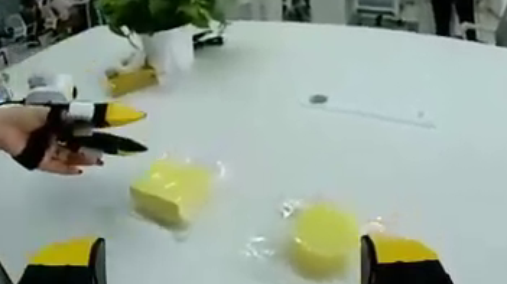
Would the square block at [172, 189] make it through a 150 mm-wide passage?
Yep.
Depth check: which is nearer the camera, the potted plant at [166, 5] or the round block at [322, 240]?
Closer: the round block
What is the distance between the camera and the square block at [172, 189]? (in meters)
Looks like 0.378 m.
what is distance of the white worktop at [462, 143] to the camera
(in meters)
That's 0.409 m.
